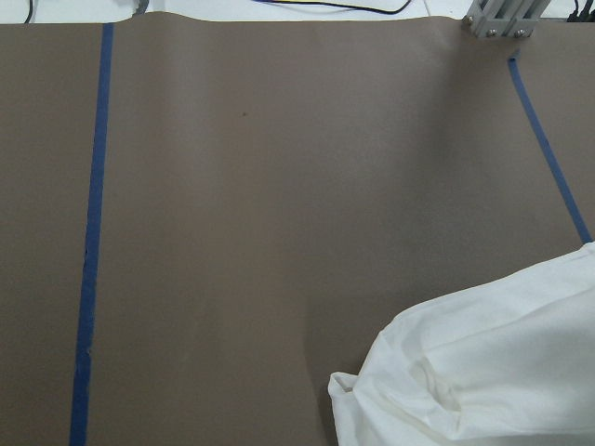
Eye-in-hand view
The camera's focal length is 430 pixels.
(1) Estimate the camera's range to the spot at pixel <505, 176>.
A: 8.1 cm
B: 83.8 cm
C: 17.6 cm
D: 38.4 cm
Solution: D
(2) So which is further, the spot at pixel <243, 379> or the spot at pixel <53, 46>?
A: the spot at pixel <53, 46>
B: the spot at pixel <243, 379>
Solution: A
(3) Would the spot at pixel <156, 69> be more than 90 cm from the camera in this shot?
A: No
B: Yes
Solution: A
